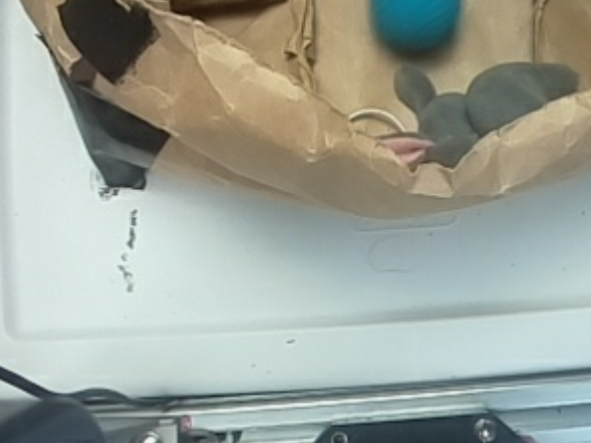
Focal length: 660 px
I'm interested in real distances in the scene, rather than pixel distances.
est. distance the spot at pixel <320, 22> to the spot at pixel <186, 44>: 0.138 meters.
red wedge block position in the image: Not in view.
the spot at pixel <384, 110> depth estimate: 0.289 meters.
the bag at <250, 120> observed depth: 0.173 meters.
